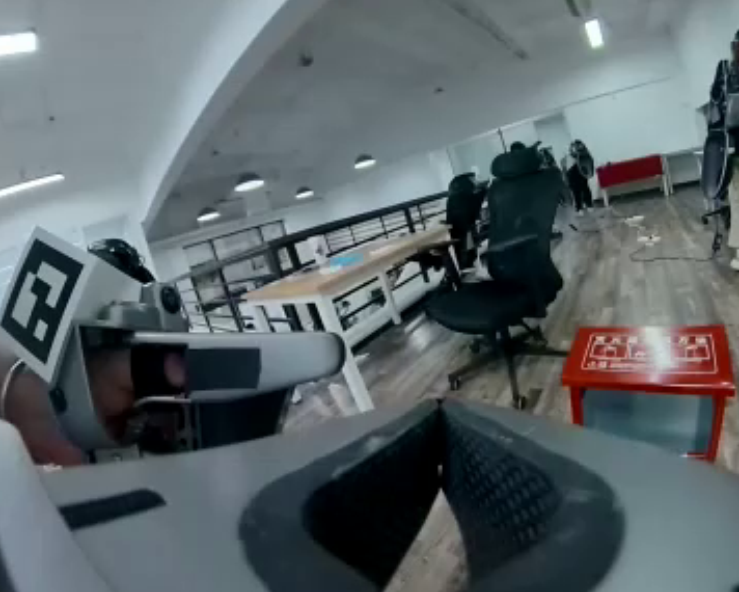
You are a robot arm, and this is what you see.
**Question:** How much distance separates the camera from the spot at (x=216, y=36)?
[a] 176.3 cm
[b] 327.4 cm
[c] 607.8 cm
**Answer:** a

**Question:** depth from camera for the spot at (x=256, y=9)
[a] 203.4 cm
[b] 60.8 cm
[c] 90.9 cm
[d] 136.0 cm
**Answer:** d

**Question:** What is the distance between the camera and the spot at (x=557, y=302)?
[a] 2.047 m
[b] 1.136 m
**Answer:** a

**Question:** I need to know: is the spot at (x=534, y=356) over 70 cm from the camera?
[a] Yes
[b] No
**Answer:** a

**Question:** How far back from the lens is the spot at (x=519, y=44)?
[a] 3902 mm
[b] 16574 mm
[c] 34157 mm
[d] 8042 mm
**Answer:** a

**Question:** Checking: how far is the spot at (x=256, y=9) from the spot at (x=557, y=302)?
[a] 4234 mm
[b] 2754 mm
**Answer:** b

